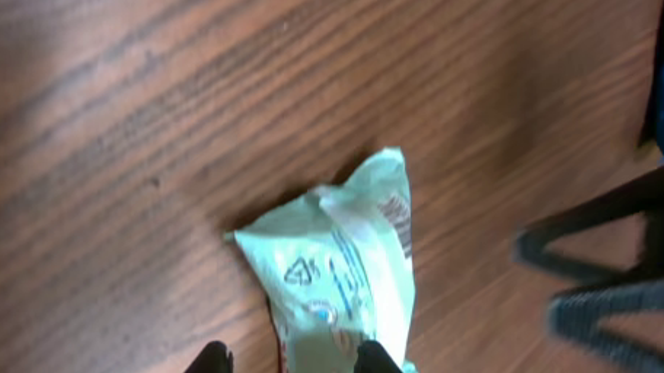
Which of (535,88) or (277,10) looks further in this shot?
(535,88)

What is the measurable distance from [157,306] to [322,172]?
0.085 meters

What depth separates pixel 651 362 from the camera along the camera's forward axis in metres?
0.166

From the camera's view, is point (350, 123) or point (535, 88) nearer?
point (350, 123)

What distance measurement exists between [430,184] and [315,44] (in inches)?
3.70

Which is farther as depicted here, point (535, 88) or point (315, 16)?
point (535, 88)

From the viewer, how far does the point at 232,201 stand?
0.588 feet

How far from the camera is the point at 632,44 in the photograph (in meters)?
0.315

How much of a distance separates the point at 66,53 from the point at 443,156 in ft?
0.564

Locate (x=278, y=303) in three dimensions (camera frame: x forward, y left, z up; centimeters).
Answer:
(17.8, 2.0, -4.5)

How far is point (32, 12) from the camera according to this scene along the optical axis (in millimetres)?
129

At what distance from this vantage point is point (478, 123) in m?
0.249

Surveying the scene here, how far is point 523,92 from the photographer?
0.867 ft

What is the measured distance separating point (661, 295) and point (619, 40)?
0.203 metres

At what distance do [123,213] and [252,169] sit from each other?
0.166 feet

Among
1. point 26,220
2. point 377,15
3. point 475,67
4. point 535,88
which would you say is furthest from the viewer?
point 535,88

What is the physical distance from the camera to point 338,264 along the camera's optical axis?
0.166m

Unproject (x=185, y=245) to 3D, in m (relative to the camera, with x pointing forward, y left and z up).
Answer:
(0.172, 0.055, -0.022)

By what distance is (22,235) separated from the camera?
0.458ft

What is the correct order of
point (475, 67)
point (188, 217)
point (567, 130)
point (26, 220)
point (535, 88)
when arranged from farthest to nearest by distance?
point (567, 130) > point (535, 88) > point (475, 67) > point (188, 217) > point (26, 220)

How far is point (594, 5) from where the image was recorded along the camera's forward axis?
28.3 cm

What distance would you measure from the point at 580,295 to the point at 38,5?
195 mm

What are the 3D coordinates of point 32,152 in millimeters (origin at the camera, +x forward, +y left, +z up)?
(137, 92, 11)
